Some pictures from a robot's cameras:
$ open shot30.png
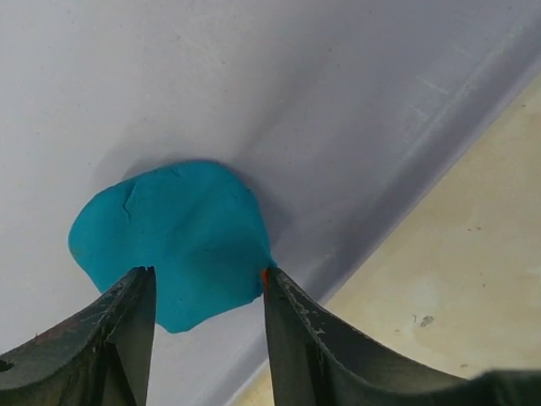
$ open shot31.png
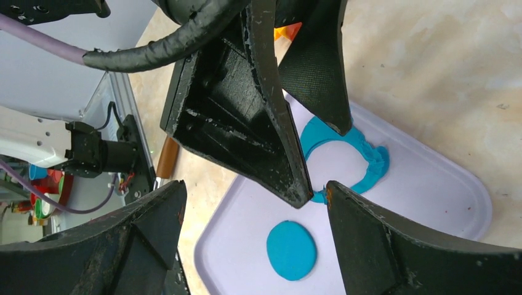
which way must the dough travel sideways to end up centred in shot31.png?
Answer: left
